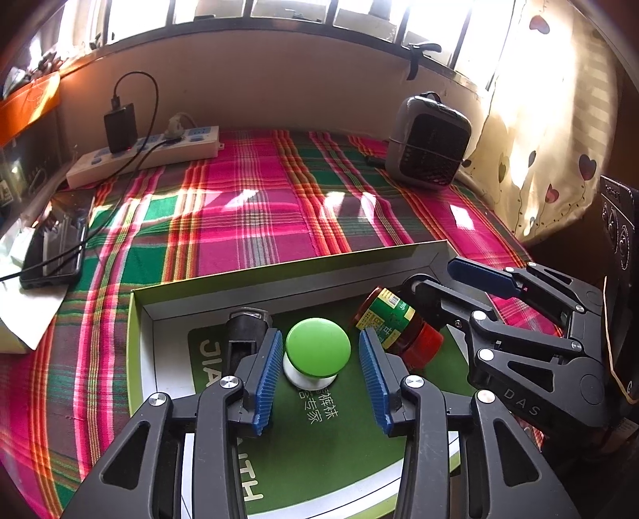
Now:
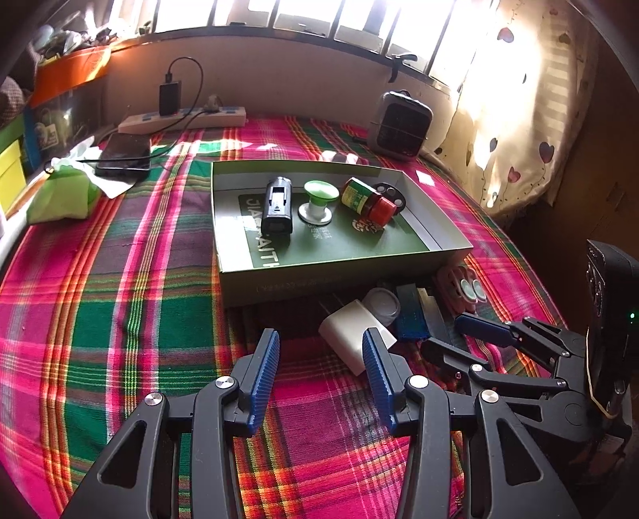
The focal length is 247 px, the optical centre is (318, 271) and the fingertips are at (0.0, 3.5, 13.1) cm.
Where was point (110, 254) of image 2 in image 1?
[58, 427]
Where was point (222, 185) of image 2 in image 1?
[162, 312]
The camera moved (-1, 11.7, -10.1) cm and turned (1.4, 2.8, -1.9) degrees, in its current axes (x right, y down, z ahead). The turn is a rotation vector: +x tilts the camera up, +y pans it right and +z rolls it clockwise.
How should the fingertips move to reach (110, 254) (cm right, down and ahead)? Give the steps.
Match in image 1: (58, 427)
Lens distortion: too large to triangulate
Depth: about 15.2 cm
Right of the camera: about -17.6 cm
Down from the camera: about -1.4 cm
Offset = (right, down, depth) - fingertips = (-17.6, -1.4, 15.2) - (0.0, 3.5, 13.1) = (-17.6, -4.9, 2.1) cm
Would the fingertips close on that exact spot? no
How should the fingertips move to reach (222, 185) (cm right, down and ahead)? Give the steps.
Match in image 1: (162, 312)
Lens distortion: too large to triangulate
Depth: about 23.1 cm
Right of the camera: about -10.0 cm
Down from the camera: about -8.9 cm
Offset = (right, down, depth) - fingertips = (-10.0, -8.9, 23.1) - (0.0, 3.5, 13.1) = (-10.0, -12.4, 10.0) cm
Would the fingertips close on that exact spot? no
